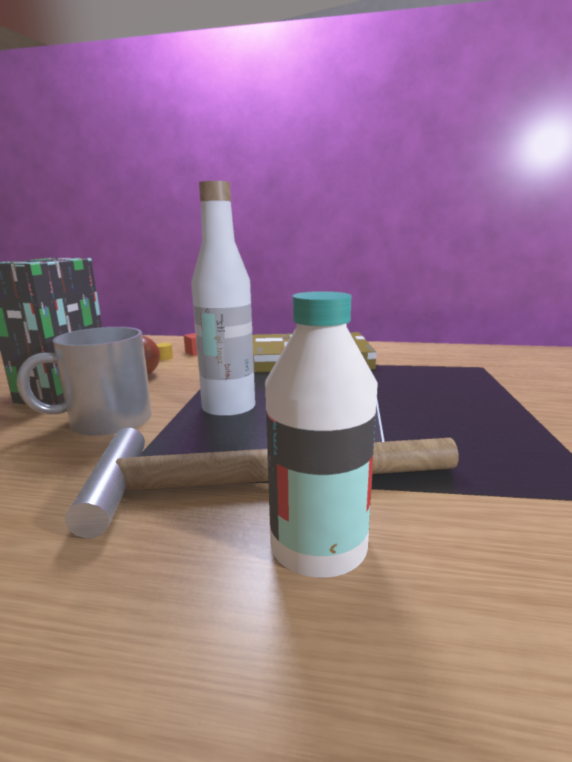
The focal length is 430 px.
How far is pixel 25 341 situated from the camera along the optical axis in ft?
1.542

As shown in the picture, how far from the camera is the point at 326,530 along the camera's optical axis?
232mm

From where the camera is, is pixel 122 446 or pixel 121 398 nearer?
pixel 122 446

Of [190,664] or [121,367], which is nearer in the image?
[190,664]

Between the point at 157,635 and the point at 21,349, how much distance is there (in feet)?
1.267

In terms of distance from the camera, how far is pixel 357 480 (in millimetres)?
229

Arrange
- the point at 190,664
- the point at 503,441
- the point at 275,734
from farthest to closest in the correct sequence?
1. the point at 503,441
2. the point at 190,664
3. the point at 275,734

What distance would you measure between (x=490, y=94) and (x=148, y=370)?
0.764 m

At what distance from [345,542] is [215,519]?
0.325ft

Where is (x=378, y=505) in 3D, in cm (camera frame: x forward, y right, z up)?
(30.6, 6.6, -8.9)

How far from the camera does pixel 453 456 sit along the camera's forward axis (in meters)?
0.335

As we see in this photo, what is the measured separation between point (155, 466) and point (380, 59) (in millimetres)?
836

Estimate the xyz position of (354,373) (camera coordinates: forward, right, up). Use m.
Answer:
(0.215, 0.034, 0.004)

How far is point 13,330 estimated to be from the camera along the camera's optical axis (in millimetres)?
469

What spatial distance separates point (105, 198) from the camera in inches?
37.25

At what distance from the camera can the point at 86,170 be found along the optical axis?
0.933 m

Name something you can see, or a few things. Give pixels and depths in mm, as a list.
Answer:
- box (43,316): 459 mm
- bottle (222,309): 423 mm

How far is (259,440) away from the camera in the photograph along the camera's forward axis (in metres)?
0.402
